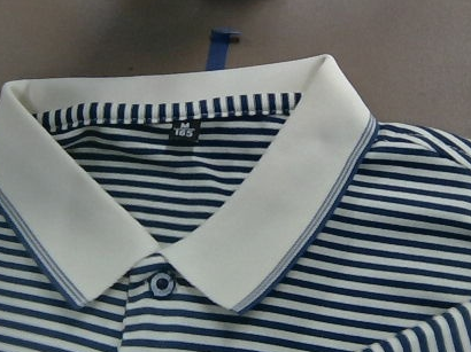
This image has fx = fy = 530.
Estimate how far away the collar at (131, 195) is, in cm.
24.6
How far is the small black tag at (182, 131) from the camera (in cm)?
24.7
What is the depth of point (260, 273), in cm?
22.5
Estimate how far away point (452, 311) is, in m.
0.219
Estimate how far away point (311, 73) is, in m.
0.264
